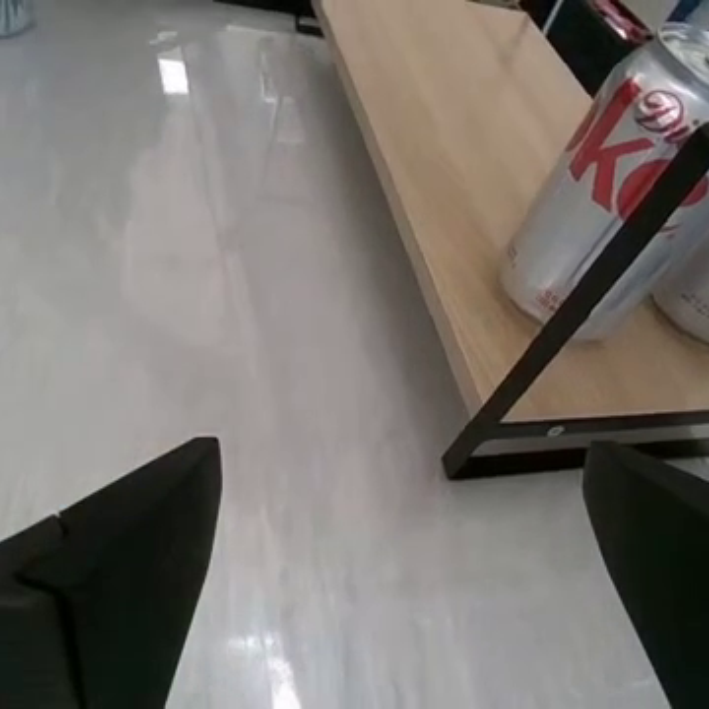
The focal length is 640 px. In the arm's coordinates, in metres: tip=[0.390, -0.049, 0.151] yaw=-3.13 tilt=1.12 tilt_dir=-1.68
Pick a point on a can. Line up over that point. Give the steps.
Can: at (690, 79)
Where the gripper would land: (263, 707)
Offset right in the image ≈ 0.107 m
Offset up in the image ≈ 0.160 m
Image right, in the arm's axes = (cos(yaw), sin(yaw)) = (cos(-3.13), sin(-3.13)) = (-1.000, -0.012)
Image up, in the arm's axes = (-sin(yaw), cos(yaw)) = (0.012, -1.000)
Move = offset right × image right + offset up × image up = 0.107 × (-1.000, -0.012) + 0.160 × (0.012, -1.000) = (-0.105, -0.161) m
New position = tip + move = (0.390, -0.049) + (-0.105, -0.161) = (0.285, -0.210) m
Distance to move = √((-0.105)² + (-0.161)²) = 0.192 m
Already lined up (within 0.02 m)? 0.192 ≥ 0.02, so no
